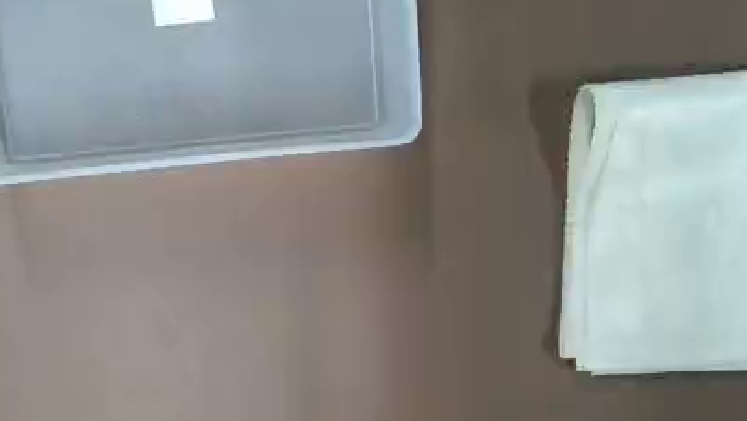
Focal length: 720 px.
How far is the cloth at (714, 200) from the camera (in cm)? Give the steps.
True size ≈ 23.0 cm
Edge pixels: (714, 76), (714, 370)
Size in the image = 370 - 76 = 294 px
Depth = focal length * true size / size in the image = 720 * 23.0 / 294 = 56.3 cm
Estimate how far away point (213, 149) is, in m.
0.529
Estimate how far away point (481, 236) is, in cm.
57.1
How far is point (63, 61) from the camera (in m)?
0.550
